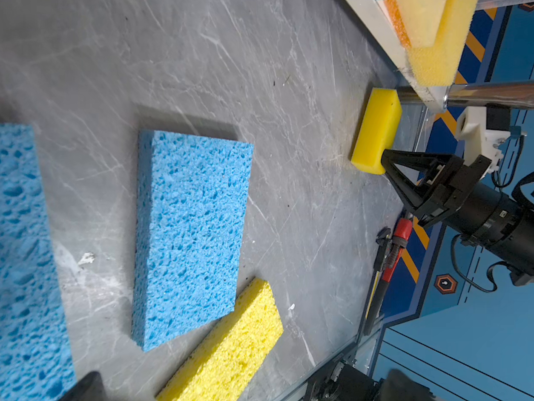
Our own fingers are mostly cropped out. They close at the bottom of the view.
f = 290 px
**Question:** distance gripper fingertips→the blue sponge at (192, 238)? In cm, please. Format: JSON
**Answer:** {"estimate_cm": 9.7}

